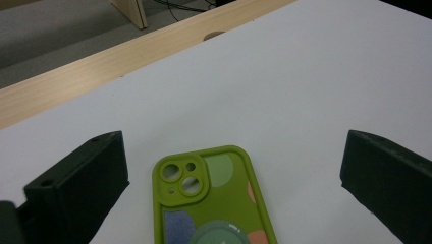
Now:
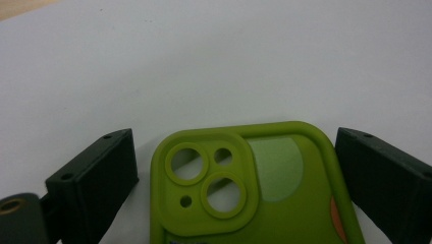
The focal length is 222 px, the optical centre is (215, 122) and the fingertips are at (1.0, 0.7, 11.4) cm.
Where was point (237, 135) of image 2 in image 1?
[197, 155]
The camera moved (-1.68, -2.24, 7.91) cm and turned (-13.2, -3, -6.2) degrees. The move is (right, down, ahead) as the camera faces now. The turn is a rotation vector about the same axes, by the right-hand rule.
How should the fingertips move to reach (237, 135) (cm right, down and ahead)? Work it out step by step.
Same point in image 1: (197, 155)
Lens distortion: small
Corrected for the turn = (197, 155) rotated by (13.2, 3, 6.2) degrees = (208, 102)
Shift in y = 102 − 135 = -33 px
Pixels from centre = 102 − 122 = -20 px
Depth = (focal length × move down − pixels from centre × move ahead) ÷ shift = (222 × (-2.24) − (-20) × 7.91) ÷ (-33) = (-497.28 − (-158.2)) ÷ (-33) = -339.08 ÷ (-33) = 10.3 cm
Right of the camera = (x − centre x) × depth ÷ focal length = (237 − 215) × 10.3 ÷ 222 = 1.0 cm
Down from the camera = (y − centre y) × depth ÷ focal length = (135 − 122) × 10.3 ÷ 222 = 0.6 cm
From the fingertips = (right, down, depth) − fingertips = (1.0, 0.6, 10.3) − (1.0, 0.7, 11.4) = (0.0, -0.1, -1.1) cm
Is that point where the fingertips would close? yes
